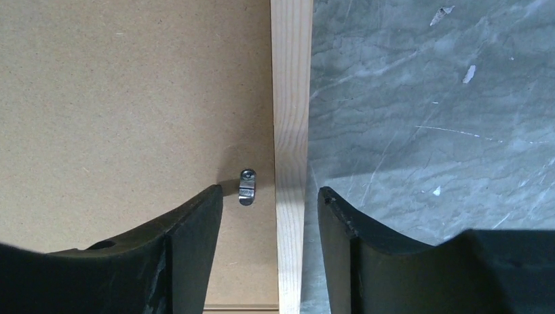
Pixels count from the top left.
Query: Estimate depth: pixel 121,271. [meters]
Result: around 0.057 m
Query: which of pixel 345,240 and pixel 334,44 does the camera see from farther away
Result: pixel 334,44
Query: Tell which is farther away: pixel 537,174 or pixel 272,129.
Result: pixel 537,174
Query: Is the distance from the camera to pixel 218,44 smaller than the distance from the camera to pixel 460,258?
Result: nope
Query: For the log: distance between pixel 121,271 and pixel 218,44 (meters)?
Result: around 0.093 m
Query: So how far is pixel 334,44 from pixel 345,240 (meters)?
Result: around 0.083 m
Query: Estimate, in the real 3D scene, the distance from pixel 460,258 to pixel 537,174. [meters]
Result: around 0.173 m
